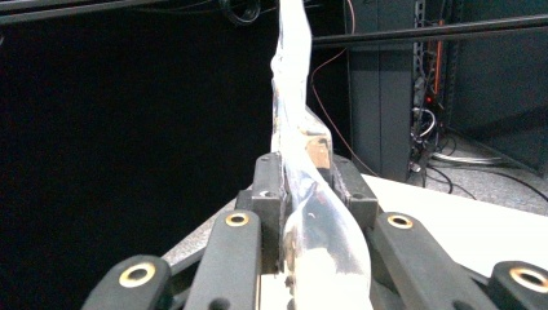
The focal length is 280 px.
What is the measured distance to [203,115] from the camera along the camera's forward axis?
0.94 metres

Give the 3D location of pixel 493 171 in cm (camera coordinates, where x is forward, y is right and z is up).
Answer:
(145.0, 114.2, -8.5)

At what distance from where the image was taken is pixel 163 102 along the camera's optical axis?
82.8 cm

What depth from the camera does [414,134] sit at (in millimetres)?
1372

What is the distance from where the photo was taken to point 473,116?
1440mm

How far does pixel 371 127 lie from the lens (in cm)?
126.1

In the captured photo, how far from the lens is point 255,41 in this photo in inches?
41.40

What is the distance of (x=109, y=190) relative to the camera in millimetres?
761

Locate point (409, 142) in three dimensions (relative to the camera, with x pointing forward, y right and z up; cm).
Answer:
(120.8, 58.4, 5.2)

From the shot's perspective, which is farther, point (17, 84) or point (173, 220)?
point (173, 220)

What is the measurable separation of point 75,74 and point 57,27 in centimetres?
10.0

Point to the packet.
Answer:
[297,147]

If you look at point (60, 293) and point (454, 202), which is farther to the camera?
point (60, 293)

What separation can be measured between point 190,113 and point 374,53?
2.399ft

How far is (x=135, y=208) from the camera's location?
821mm

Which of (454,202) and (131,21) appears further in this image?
(131,21)

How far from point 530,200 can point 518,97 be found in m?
0.46

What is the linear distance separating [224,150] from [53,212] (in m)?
0.53
